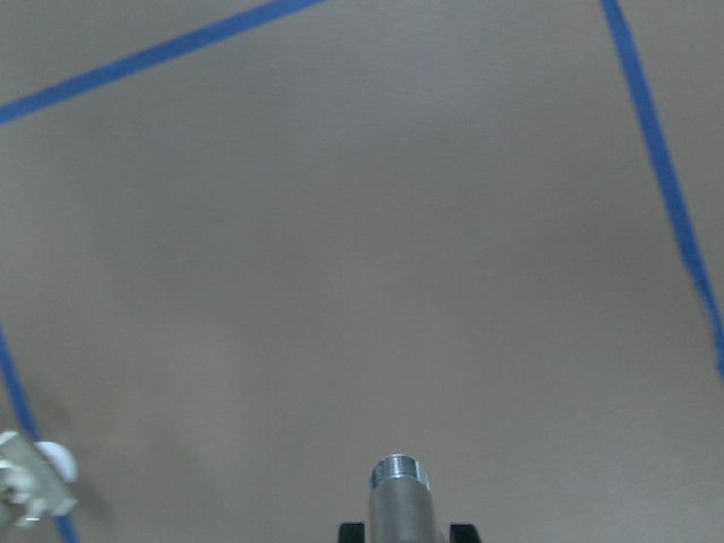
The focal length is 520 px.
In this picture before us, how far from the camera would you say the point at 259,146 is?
0.29 meters

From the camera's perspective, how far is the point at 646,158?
0.28 m

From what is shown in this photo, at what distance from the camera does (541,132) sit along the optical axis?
0.930 feet

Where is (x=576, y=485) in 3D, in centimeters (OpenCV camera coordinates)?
(12.1, 12.2, 29.4)

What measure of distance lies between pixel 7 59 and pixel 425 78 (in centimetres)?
24.3

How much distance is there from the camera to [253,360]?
303 millimetres

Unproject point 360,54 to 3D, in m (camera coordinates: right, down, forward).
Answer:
(-0.001, -0.118, 0.288)

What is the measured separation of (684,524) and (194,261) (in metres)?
0.32

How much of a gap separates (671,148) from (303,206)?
20.2cm

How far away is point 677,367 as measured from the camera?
0.29 metres

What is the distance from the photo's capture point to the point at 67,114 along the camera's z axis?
302mm

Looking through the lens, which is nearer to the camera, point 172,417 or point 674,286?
point 674,286

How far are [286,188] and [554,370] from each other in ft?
0.60

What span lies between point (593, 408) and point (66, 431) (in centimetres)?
30.9

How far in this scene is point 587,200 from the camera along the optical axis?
0.28m

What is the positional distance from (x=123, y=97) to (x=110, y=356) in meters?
0.15

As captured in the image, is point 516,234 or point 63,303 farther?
point 63,303

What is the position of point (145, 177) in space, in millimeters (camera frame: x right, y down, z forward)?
(-125, -53, 301)

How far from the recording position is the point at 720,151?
0.28 meters

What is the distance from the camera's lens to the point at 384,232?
293 mm

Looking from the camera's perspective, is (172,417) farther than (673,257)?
Yes
